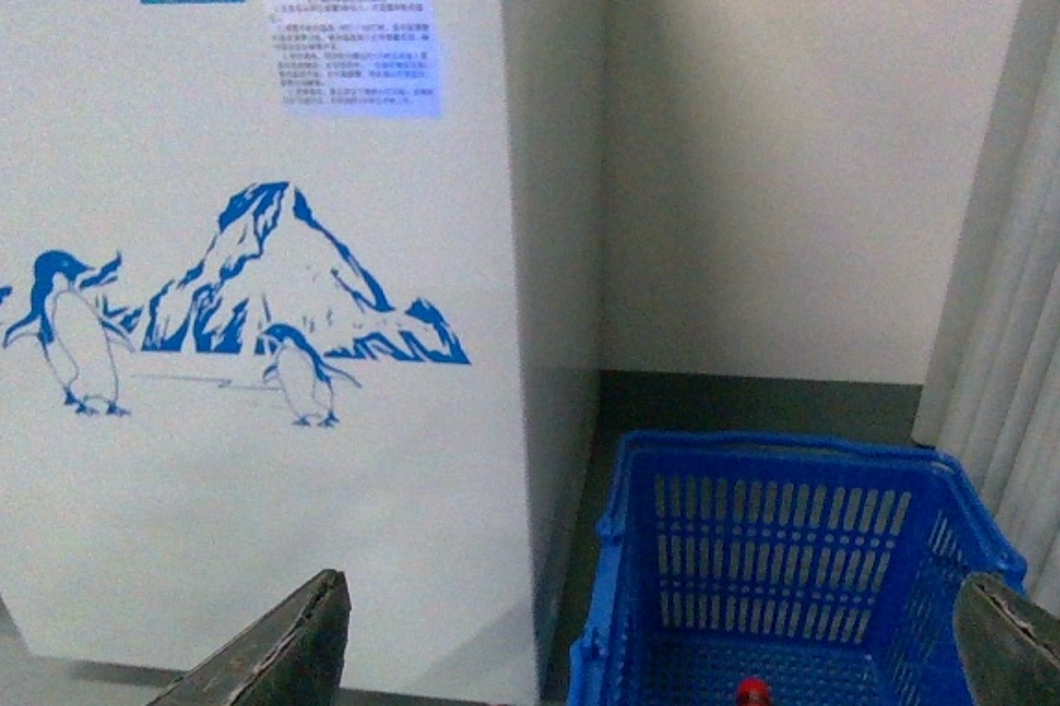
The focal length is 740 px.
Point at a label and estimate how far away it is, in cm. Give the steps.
Location: (356, 50)
Opposite edges: (274, 49), (437, 49)
Size in the image = 437 - 274 = 163 px
True size ~ 9.2 cm
Depth = focal length * true size / size in the image = 740 * 9.2 / 163 = 41.8 cm
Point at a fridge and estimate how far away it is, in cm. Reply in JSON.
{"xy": [298, 207], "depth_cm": 45.2}
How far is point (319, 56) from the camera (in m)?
0.406
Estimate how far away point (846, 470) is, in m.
0.670
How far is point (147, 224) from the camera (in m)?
0.467
